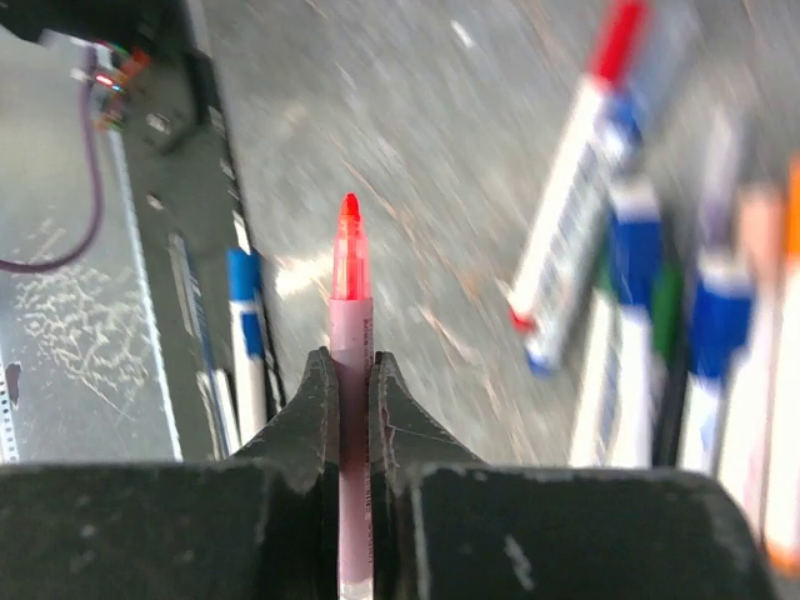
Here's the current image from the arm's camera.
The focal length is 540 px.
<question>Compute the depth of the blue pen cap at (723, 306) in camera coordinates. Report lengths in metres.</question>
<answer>The distance between the lens and the blue pen cap at (723, 306) is 0.160 m.</answer>
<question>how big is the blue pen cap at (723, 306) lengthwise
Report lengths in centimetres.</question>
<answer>The longest measurement of the blue pen cap at (723, 306) is around 3.8 cm.</answer>
